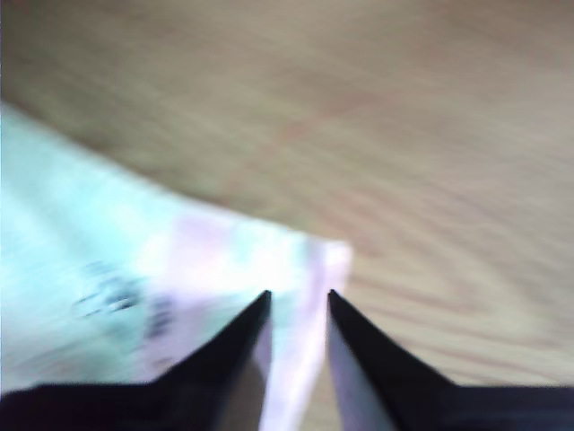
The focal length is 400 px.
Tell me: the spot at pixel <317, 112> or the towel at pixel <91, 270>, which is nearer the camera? The spot at pixel <317, 112>
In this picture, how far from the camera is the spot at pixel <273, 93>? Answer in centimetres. 14 cm
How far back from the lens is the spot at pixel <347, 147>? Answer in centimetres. 14 cm
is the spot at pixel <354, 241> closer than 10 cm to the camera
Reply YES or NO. NO
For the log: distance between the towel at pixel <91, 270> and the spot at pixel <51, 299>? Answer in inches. 1 in
